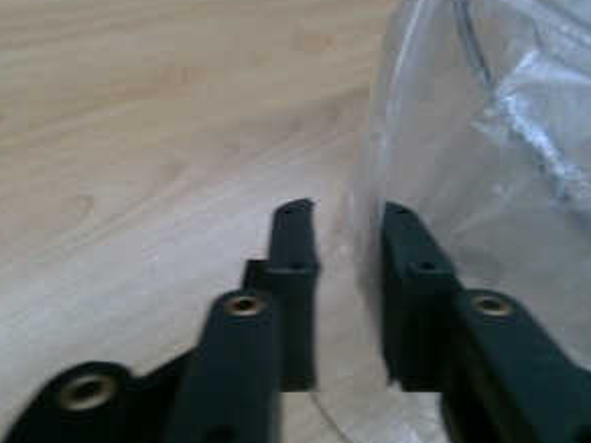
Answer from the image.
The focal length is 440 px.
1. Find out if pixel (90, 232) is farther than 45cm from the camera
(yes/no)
no
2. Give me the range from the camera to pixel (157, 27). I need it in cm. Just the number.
28.8
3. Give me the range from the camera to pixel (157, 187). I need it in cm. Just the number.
22.9
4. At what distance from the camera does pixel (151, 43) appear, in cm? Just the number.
27.8
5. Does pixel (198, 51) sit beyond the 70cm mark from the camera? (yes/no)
no
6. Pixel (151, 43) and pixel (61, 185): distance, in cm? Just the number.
11.8
